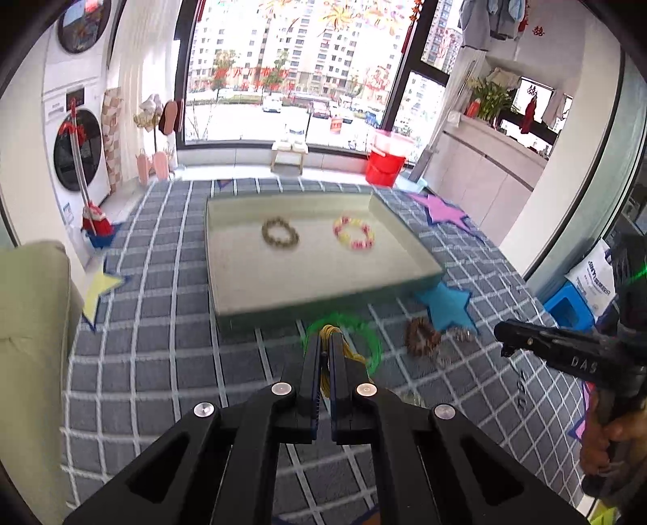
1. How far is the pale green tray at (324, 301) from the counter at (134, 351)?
19.6 centimetres
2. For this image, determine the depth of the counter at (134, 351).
17.7 centimetres
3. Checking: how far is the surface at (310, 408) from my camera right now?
7.2 centimetres
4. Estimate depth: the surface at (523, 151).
110.0 centimetres
